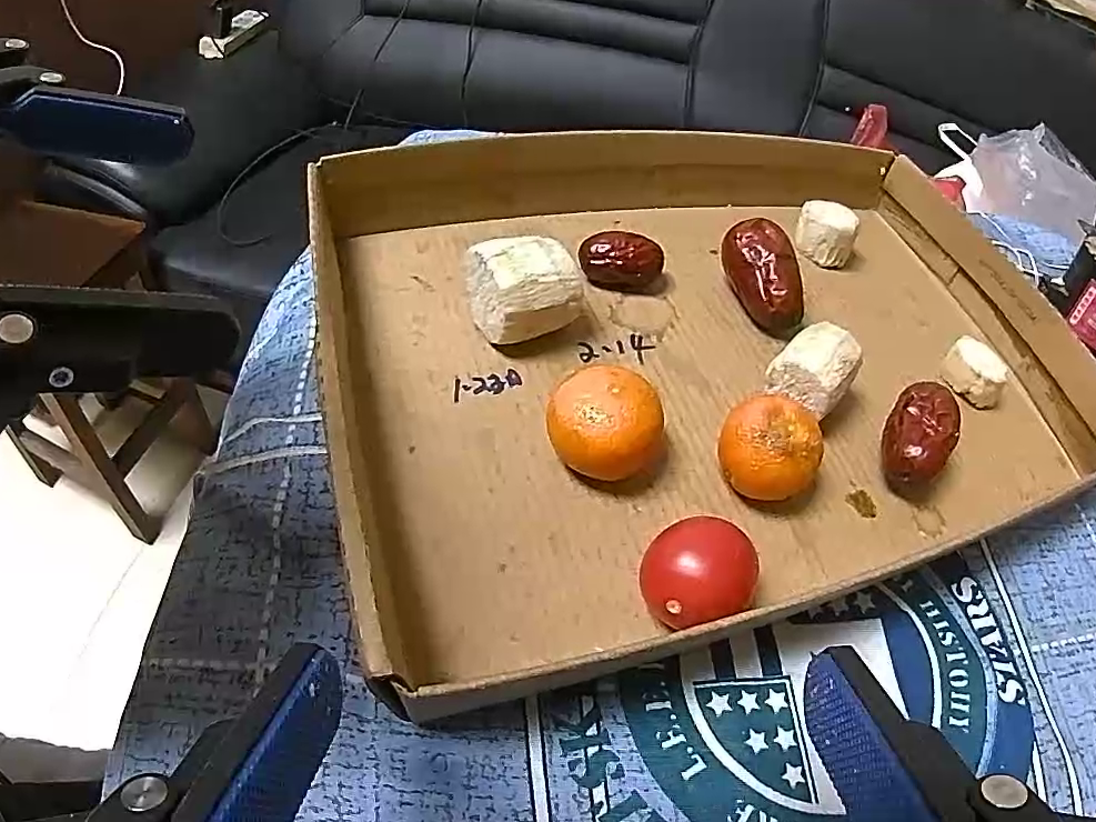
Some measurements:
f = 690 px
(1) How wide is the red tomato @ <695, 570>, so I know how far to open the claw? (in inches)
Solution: around 1.2 inches
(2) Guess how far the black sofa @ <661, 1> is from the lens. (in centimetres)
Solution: around 90.6 centimetres
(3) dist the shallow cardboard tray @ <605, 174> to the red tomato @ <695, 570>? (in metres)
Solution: around 0.193 metres
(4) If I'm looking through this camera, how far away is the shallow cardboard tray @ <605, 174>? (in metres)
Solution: around 0.281 metres
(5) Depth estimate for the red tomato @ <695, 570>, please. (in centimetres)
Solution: around 16.5 centimetres
